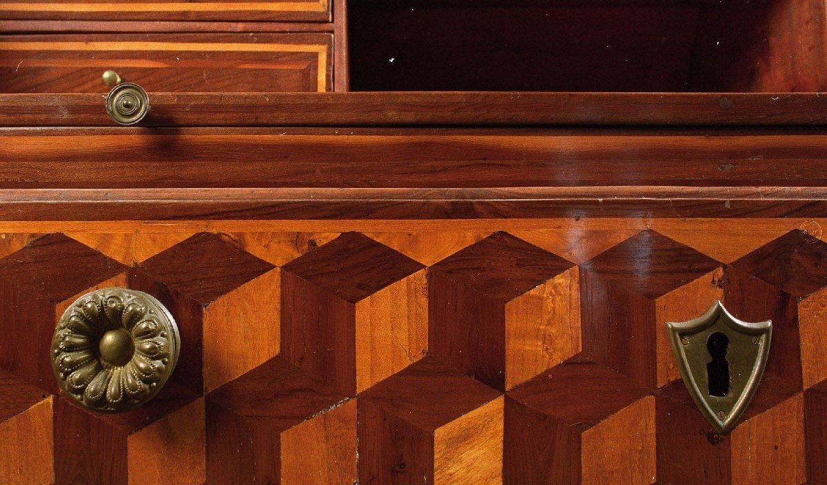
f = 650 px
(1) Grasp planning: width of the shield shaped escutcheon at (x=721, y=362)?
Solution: 1.2 inches
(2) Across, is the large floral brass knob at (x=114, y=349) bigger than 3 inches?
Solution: nope
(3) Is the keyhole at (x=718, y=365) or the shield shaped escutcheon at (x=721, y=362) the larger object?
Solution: the shield shaped escutcheon
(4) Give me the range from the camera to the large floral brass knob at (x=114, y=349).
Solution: 8.1 inches
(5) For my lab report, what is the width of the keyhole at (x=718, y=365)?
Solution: 0.3 inches
